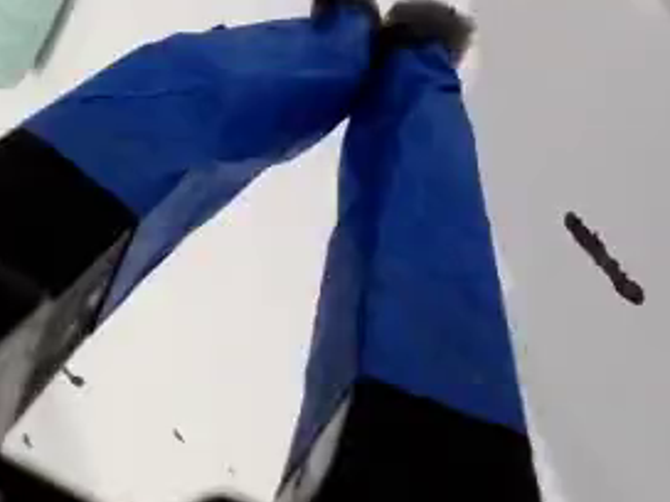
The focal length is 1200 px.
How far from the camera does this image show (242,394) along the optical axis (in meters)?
0.269

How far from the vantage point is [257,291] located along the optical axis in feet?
0.848

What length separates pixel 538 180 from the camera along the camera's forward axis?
19.3 cm

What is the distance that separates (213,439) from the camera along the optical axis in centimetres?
28.0

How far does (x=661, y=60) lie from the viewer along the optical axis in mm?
171

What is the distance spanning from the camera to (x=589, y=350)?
0.625 feet
